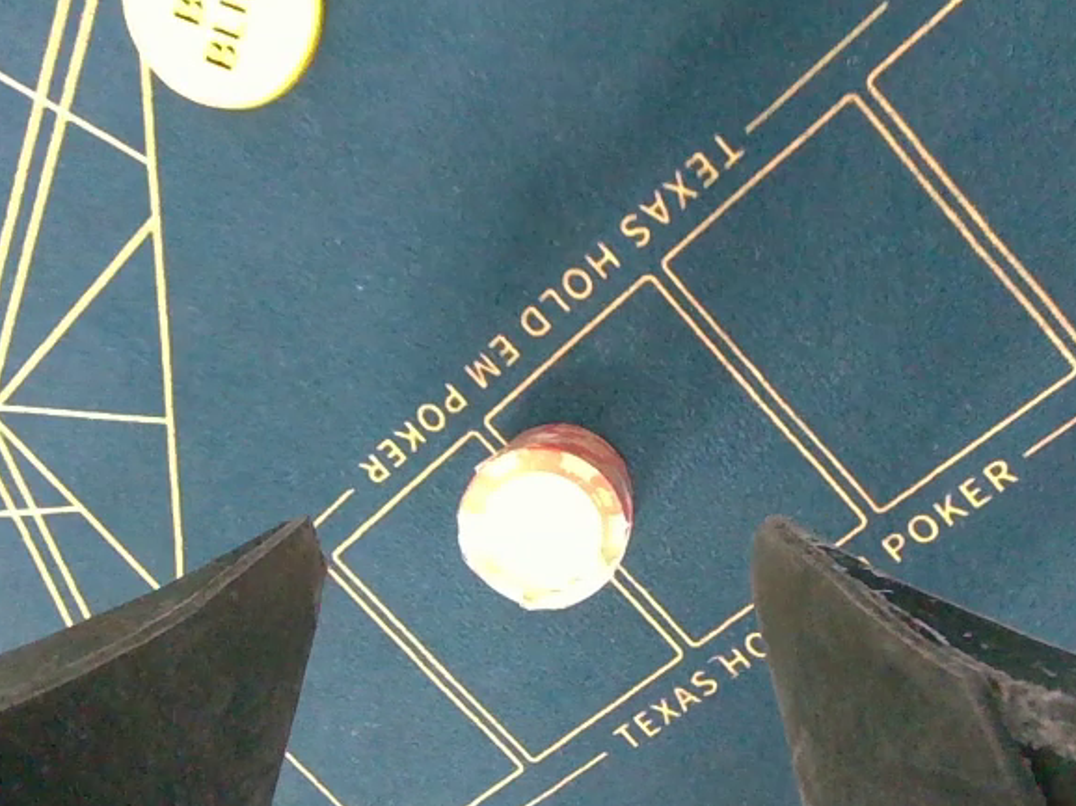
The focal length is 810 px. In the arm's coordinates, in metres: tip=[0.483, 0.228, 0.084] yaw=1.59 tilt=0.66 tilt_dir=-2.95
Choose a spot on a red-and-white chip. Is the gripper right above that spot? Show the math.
Red-and-white chip: pixel (550, 503)
Going straight down, the gripper lands at: (559, 475)
Gap right in the image ≈ -0.002 m
Gap up in the image ≈ -0.006 m
Image right, in the arm's axes = (cos(yaw), sin(yaw)) = (cos(1.59), sin(1.59)) = (-0.019, 1.000)
Image up, in the arm's axes = (-sin(yaw), cos(yaw)) = (-1.000, -0.019)
Move = gap right × image right + gap up × image up = -0.002 × (-0.019, 1.000) + (-0.006) × (-1.000, -0.019) = (0.006, -0.002) m
New position = tip + move = (0.483, 0.228) + (0.006, -0.002) = (0.489, 0.226) m
Distance to move = √(0.006² + (-0.002)²) = 0.006 m
Lined up (within 0.02 m)? 0.006 < 0.02, so yes
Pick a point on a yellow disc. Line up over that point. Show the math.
Yellow disc: pixel (226, 32)
Going straight down, the gripper lands at: (559, 475)
Gap right in the image ≈ -0.088 m
Gap up in the image ≈ 0.106 m
Image right, in the arm's axes = (cos(yaw), sin(yaw)) = (cos(1.59), sin(1.59)) = (-0.019, 1.000)
Image up, in the arm's axes = (-sin(yaw), cos(yaw)) = (-1.000, -0.019)
Move = gap right × image right + gap up × image up = -0.088 × (-0.019, 1.000) + 0.106 × (-1.000, -0.019) = (-0.104, -0.090) m
New position = tip + move = (0.483, 0.228) + (-0.104, -0.090) = (0.379, 0.138) m
Distance to move = √((-0.104)² + (-0.090)²) = 0.138 m
Lined up before the move (within 0.02 m)? 0.138 ≥ 0.02, so no
